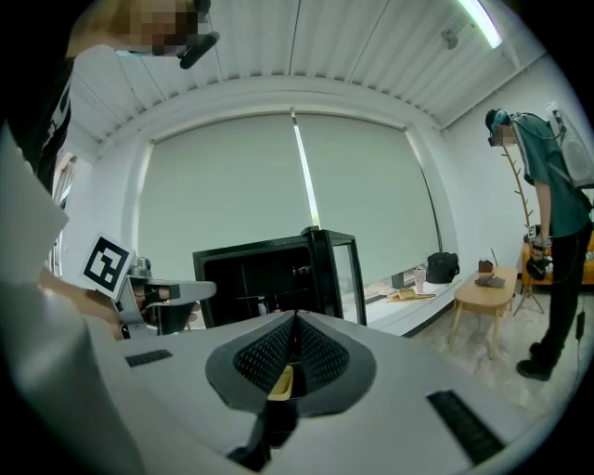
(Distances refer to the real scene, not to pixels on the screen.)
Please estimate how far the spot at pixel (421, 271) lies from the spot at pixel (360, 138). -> Roughly 156.5 cm
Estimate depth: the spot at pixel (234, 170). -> Roughly 110.7 cm
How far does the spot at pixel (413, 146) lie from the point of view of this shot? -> Roughly 144.1 cm
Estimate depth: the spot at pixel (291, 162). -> Roughly 117.6 cm
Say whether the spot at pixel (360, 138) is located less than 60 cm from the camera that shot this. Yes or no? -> No
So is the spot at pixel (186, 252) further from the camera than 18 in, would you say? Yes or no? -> Yes
